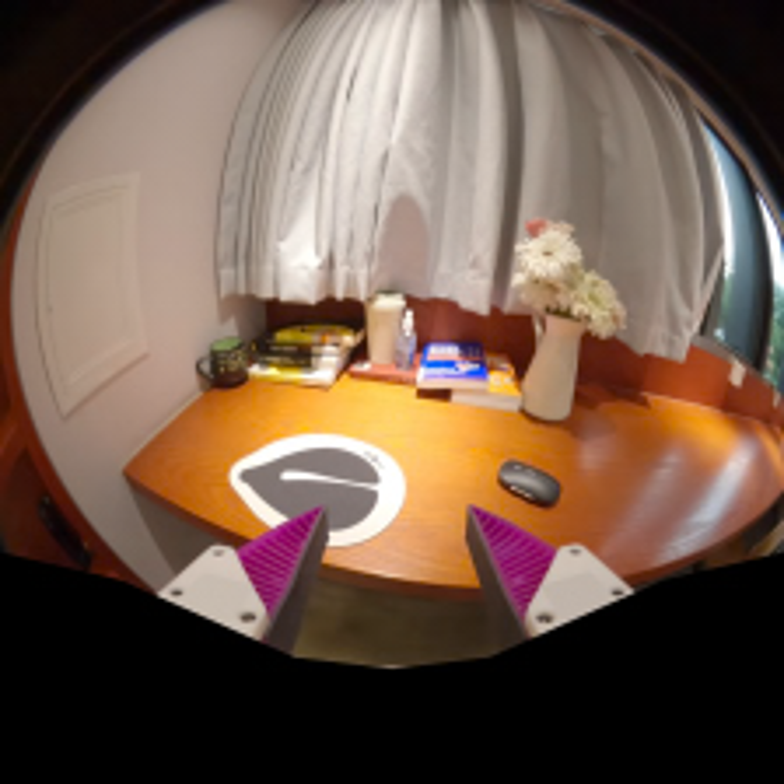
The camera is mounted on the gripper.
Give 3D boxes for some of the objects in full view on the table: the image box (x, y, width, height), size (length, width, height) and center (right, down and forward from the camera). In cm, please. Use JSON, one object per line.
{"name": "black computer mouse", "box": [497, 458, 63, 50], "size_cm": [10.0, 4.8, 2.7], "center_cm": [20.3, 13.8, 41.0]}

